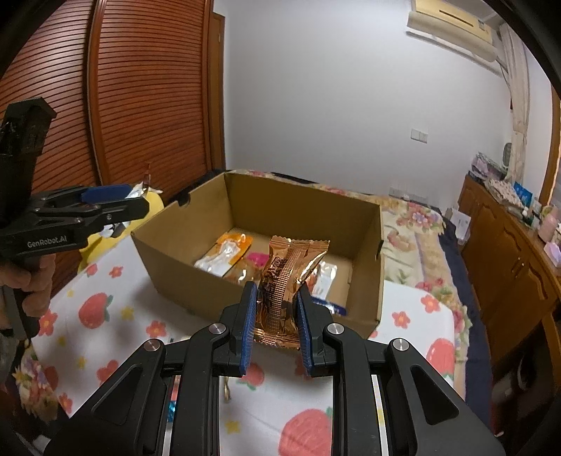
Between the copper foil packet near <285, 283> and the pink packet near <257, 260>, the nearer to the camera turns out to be the copper foil packet.
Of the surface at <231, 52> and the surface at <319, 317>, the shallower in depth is the surface at <319, 317>.
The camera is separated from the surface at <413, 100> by 1.3 metres.
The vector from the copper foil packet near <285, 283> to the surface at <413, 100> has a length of 2.1 metres.
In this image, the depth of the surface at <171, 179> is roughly 1.0 metres.
